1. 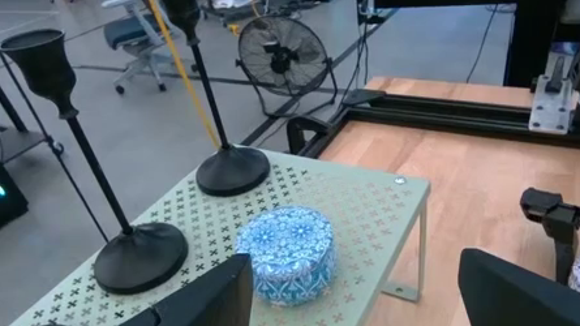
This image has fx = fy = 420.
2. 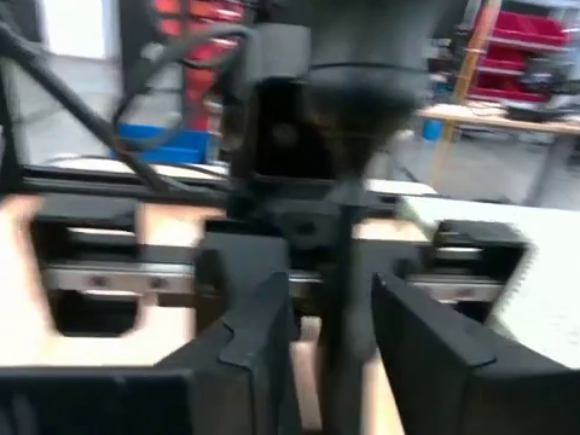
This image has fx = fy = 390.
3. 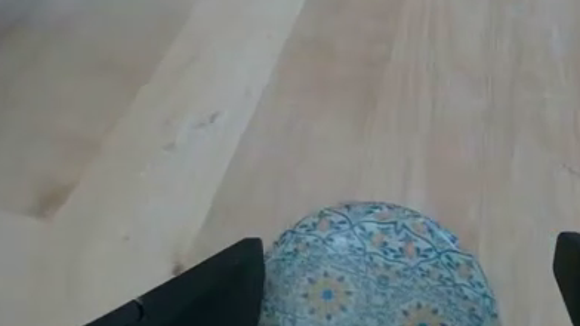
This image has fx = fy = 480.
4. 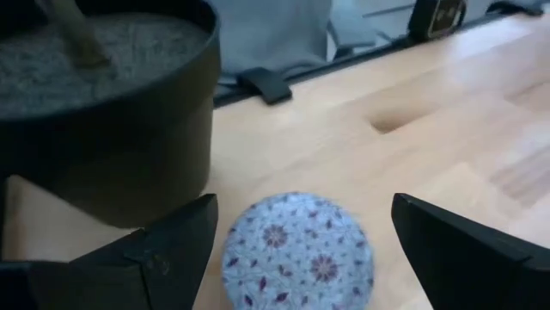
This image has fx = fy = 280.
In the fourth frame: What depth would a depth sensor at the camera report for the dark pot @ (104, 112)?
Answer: 0.10m
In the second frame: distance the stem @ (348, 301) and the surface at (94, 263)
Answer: 0.09m
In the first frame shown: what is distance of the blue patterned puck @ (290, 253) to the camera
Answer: 0.25m
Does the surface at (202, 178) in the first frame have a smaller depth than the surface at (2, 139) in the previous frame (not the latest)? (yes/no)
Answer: No
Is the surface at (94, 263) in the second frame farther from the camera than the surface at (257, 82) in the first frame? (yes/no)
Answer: No
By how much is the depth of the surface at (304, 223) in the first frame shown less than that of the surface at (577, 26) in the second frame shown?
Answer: 3.46m
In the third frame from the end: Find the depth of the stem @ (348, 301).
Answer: 0.11m
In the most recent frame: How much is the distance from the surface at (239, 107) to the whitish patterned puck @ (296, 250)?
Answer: 0.17m
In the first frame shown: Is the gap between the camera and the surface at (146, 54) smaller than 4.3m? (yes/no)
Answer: Yes
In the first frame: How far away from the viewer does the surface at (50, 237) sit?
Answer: 1.99m
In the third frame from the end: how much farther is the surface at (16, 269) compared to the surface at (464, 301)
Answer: 0.27m
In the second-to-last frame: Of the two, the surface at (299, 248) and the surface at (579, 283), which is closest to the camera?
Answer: The surface at (579, 283)
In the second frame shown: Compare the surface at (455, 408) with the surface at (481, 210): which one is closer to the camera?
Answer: The surface at (455, 408)
